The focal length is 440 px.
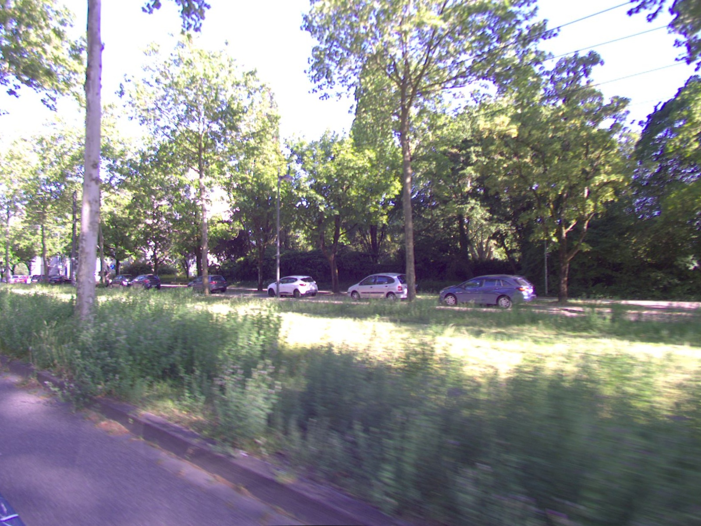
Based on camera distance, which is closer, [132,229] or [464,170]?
[464,170]

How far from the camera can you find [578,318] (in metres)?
12.4

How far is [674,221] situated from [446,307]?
16493 mm

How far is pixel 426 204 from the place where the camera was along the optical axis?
37.4 m

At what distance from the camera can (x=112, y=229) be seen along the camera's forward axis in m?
53.4

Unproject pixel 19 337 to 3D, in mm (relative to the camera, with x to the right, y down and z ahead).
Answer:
(-5350, 1178, 6718)

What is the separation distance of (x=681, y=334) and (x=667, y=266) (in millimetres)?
20378

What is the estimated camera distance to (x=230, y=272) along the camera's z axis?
50.5 m

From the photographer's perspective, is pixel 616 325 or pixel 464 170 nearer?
pixel 616 325

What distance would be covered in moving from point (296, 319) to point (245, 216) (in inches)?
1044

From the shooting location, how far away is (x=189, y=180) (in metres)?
41.9

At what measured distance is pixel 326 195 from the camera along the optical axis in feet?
94.1

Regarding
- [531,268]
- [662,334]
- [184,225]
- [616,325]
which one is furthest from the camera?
[184,225]

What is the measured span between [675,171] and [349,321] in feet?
75.2

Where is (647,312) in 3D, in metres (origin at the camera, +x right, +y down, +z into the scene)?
(6.89, 1.12, 10.68)

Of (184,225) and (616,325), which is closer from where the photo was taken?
(616,325)

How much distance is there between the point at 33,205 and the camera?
37.4 metres

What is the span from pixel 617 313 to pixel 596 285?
55.3 ft

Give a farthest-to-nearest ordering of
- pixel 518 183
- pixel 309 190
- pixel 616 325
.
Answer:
pixel 309 190 → pixel 518 183 → pixel 616 325

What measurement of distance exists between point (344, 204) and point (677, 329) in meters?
20.6

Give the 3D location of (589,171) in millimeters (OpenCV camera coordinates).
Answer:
(11647, -4364, 22297)

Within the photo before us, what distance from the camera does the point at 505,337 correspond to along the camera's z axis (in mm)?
9380

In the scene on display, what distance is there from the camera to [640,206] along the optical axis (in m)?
26.2
